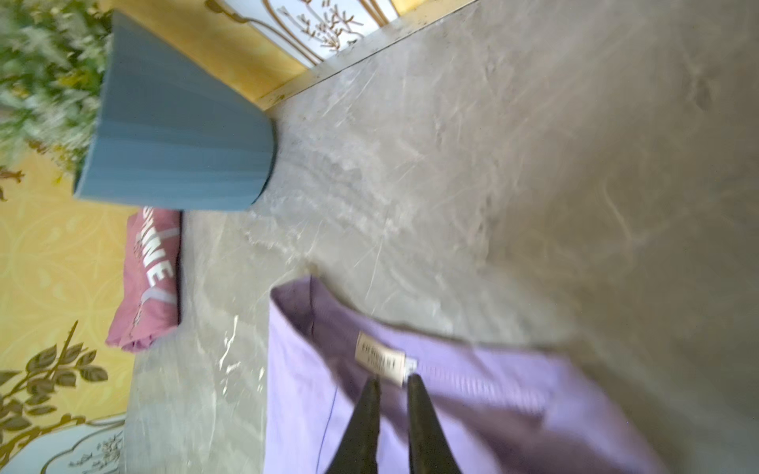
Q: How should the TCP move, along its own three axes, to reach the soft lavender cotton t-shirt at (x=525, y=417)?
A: right: 2.5 in / down: 1.2 in / forward: 0.4 in
